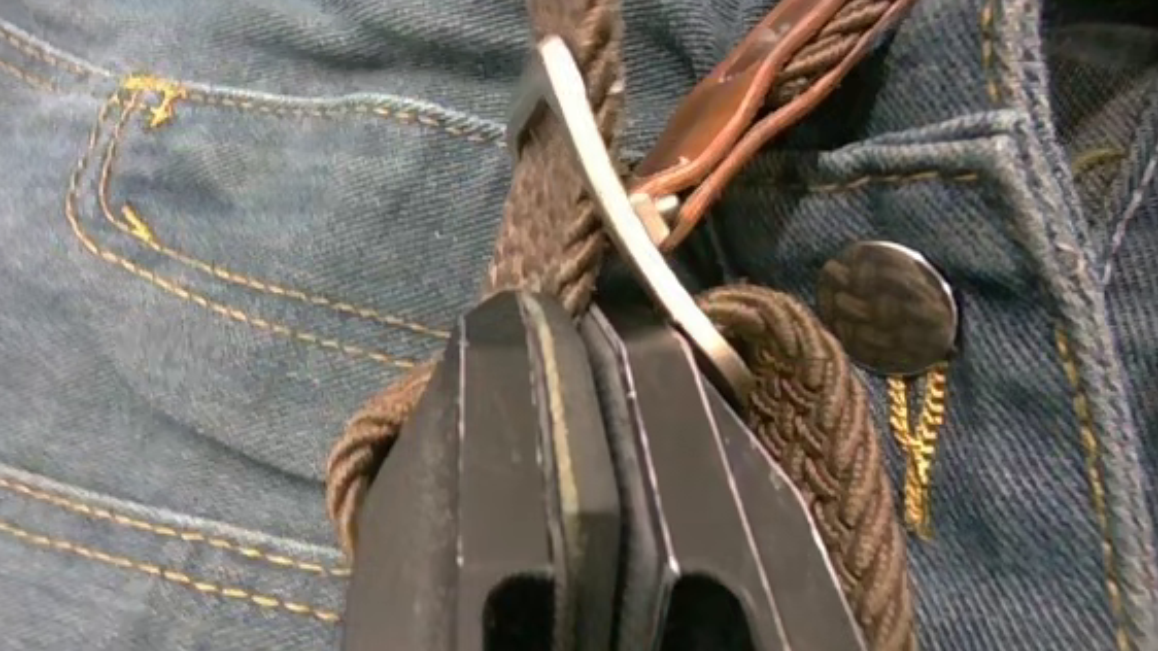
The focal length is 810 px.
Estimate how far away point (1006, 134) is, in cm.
8.0
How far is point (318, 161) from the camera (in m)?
0.139
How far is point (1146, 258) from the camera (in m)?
0.085
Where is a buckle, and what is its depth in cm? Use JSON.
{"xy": [555, 81], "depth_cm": 8.1}
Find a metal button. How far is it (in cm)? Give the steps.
Position in the image: (884, 301)
Edge pixels: (844, 249), (932, 363)
Size in pixels = √((932 - 844)² + (363 - 249)²) = 144 px
Real size ≈ 1.6 cm
Depth = focal length × real size / size in pixels = 810 × 1.6 / 144 = 9.0 cm
